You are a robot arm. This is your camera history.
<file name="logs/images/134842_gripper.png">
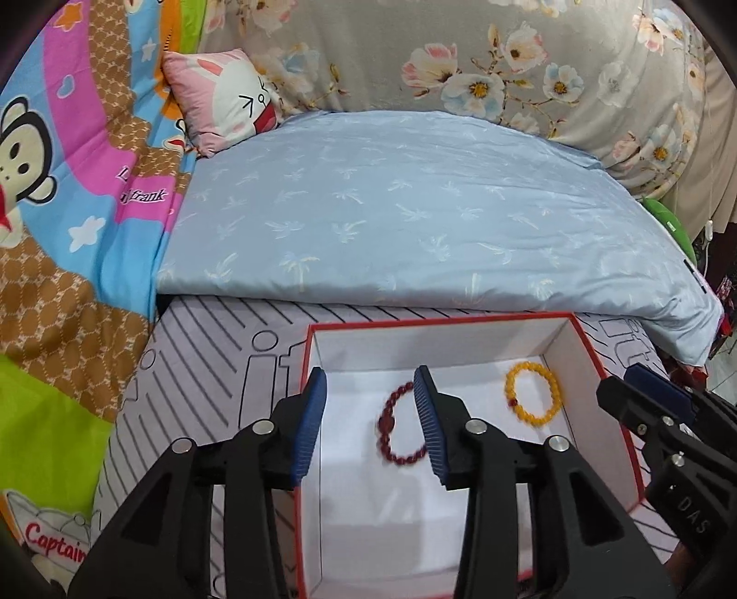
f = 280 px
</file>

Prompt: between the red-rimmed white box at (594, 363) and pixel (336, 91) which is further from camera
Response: pixel (336, 91)

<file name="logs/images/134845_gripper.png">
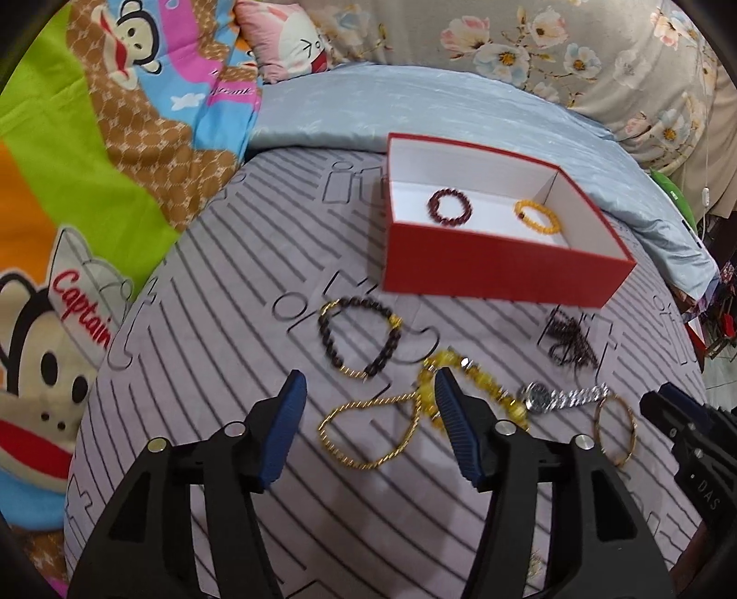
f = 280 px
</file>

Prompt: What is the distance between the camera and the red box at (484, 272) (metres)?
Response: 0.190

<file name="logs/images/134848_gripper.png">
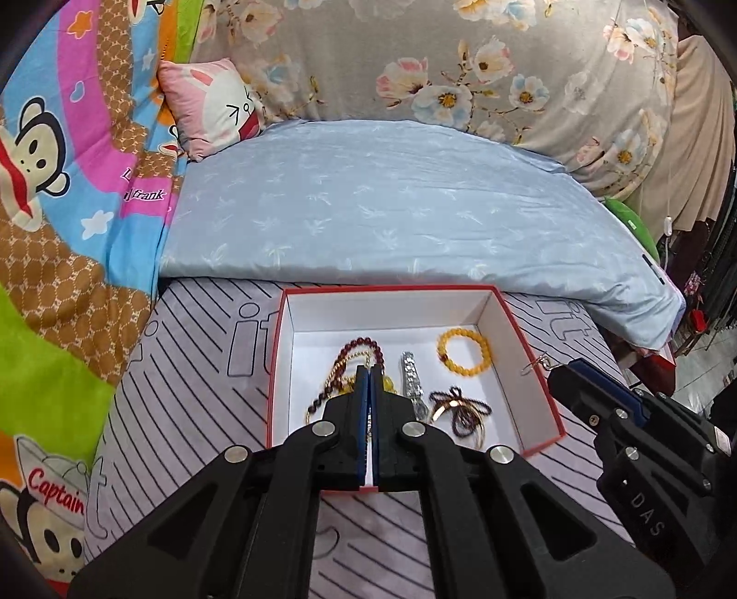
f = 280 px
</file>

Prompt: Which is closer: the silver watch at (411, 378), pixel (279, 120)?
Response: silver watch at (411, 378)

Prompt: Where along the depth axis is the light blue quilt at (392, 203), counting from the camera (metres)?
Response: 0.472

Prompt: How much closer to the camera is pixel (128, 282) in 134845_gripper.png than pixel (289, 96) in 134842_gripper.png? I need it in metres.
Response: 0.563

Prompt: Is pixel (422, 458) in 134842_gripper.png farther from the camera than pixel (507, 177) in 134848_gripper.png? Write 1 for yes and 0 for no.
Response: 0

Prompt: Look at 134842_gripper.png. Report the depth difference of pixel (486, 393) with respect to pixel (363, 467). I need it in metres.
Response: 0.042

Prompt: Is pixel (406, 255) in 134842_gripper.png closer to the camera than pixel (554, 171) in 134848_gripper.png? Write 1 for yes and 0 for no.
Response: 1

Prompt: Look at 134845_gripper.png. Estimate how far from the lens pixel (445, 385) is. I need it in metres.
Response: 0.105

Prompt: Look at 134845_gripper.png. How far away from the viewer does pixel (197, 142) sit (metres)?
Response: 0.328

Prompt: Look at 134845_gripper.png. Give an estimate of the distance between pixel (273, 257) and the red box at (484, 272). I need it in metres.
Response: 0.172

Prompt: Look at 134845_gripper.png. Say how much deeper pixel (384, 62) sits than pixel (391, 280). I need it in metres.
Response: 0.605

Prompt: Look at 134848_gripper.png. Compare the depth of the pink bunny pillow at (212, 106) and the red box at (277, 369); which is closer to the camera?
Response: red box

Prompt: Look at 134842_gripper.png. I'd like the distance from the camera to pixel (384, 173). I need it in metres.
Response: 0.460

